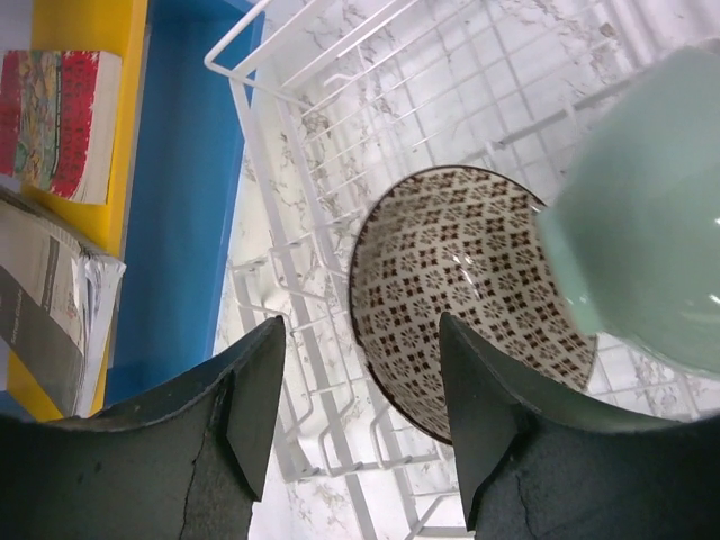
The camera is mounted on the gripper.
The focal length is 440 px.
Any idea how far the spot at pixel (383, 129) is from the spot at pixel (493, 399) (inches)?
~14.0 in
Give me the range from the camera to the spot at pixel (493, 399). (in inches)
~3.3 in
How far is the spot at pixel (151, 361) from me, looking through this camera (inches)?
~23.6 in
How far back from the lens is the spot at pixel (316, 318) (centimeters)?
~45.9 cm
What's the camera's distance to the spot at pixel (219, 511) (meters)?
~0.083 m
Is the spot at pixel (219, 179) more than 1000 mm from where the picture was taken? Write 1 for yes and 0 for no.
0
